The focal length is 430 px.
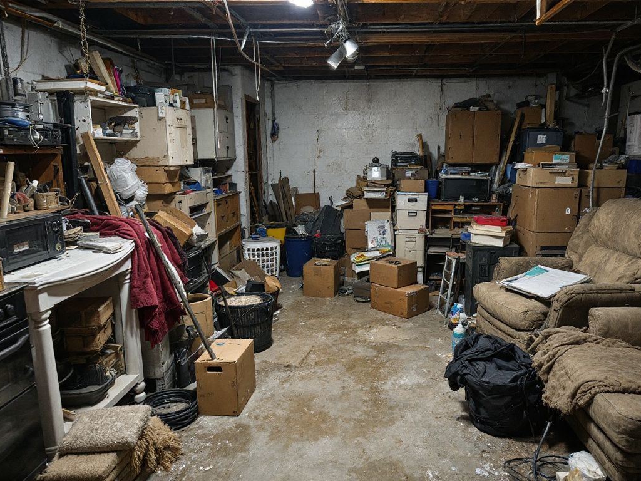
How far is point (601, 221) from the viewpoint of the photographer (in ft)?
10.7

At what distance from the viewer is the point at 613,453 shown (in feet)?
5.83

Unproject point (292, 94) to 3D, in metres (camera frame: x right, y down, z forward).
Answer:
(-0.40, -2.16, 6.41)

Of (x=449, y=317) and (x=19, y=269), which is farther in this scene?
(x=449, y=317)

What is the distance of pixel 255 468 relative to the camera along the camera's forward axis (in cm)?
222

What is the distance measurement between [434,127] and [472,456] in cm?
489

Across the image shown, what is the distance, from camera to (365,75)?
19.6 feet

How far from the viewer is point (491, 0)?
2.93 meters

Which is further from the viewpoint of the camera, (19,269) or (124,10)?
(124,10)

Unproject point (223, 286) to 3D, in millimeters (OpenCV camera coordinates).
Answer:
(-894, 427, 4049)

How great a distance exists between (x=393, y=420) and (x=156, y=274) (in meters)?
1.68

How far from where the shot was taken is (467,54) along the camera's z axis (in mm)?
4648

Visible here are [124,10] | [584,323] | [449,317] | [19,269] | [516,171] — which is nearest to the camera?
[19,269]

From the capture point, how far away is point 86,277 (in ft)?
6.63

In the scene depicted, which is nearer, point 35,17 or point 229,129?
point 35,17

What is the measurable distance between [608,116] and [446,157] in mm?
1868

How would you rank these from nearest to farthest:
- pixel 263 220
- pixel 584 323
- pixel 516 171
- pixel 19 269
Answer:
pixel 19 269, pixel 584 323, pixel 516 171, pixel 263 220

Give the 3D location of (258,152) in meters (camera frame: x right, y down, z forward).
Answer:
(-0.87, -1.26, 6.22)

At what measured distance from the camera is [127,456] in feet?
6.74

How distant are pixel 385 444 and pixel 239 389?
0.94m

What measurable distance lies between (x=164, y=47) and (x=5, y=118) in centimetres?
265

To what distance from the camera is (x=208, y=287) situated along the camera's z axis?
12.7ft

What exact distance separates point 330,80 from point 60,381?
206 inches
